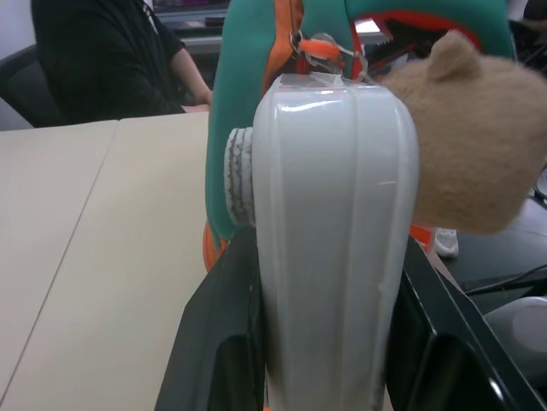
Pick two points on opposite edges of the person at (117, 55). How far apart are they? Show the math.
Actual size ≈ 37.3 cm
Endpoints: (40, 63), (184, 49)
Size in pixels = √((184 − 40)² + (63 − 49)²) = 145 px
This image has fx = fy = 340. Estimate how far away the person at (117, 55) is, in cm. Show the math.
Depth = focal length × actual size / size in pixels = 340 × 37.3 / 145 = 87.5 cm
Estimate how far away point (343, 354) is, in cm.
6.5
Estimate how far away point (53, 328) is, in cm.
30.8
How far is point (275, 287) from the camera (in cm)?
6.1
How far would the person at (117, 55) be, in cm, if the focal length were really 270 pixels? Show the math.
Depth = focal length × actual size / size in pixels = 270 × 37.3 / 145 = 69.5 cm
